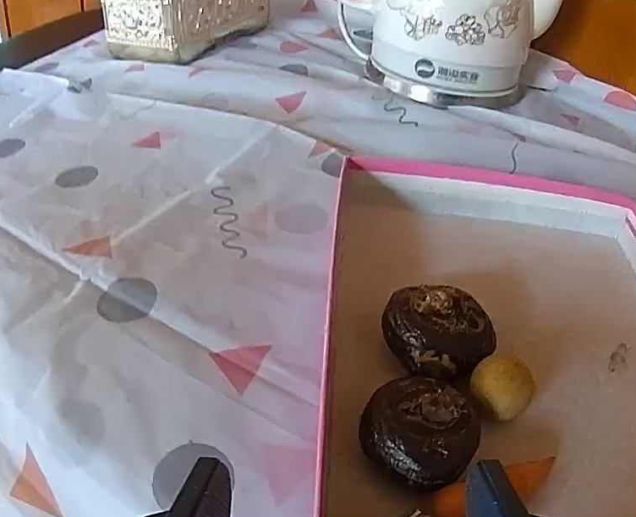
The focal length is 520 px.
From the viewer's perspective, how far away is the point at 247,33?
0.568 metres

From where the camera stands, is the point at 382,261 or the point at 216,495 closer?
the point at 216,495

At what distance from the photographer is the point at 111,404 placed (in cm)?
19.1

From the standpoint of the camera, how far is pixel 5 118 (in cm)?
41.3

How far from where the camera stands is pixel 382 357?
21.4 centimetres

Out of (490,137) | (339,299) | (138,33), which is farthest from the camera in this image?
(138,33)

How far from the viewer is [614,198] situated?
11.21 inches

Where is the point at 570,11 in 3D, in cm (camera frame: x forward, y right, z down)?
(46.6, 26.2, -27.5)

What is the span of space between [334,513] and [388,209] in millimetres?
181

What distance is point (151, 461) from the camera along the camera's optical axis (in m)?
0.174

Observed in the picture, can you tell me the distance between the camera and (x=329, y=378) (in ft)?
0.577

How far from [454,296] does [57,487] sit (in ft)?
0.591

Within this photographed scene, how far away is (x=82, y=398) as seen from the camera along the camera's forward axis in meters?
0.193

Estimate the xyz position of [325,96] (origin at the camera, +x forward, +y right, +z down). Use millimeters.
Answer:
(419, 5, -135)

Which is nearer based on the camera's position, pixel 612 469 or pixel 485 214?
pixel 612 469

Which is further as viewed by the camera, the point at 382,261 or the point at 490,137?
the point at 490,137

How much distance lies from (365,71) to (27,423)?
423mm

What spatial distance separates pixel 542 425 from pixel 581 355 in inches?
1.96

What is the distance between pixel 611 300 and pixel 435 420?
151mm

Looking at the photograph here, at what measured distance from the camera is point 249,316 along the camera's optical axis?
231 mm

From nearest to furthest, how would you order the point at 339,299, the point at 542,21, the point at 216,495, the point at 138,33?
1. the point at 216,495
2. the point at 339,299
3. the point at 542,21
4. the point at 138,33

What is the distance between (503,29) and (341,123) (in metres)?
0.169

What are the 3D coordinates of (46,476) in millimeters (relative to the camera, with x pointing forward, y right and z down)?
(177, -112, 84)
